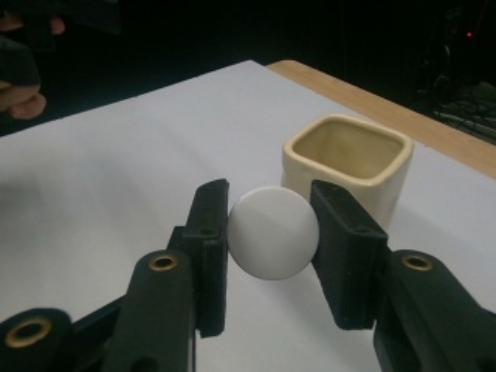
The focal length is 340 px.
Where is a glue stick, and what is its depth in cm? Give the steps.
Position in the image: (273, 231)
Endpoints: (273, 186), (273, 279)
Apparent span = 279 - 186 = 93 px
Physical span ≈ 2.4 cm
Depth = focal length × physical span / apparent span = 340 × 2.4 / 93 = 8.8 cm
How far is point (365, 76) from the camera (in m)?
1.715
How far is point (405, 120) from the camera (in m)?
0.517
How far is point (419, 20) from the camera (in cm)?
145.0
